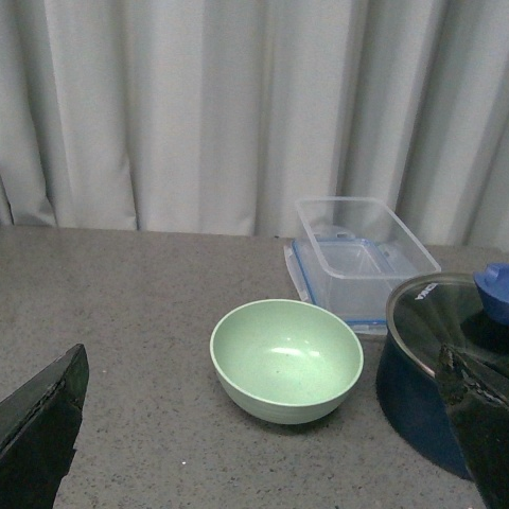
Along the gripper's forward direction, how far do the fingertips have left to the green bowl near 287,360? 0.246 m
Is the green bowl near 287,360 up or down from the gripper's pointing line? Down
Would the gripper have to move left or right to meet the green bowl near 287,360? Right
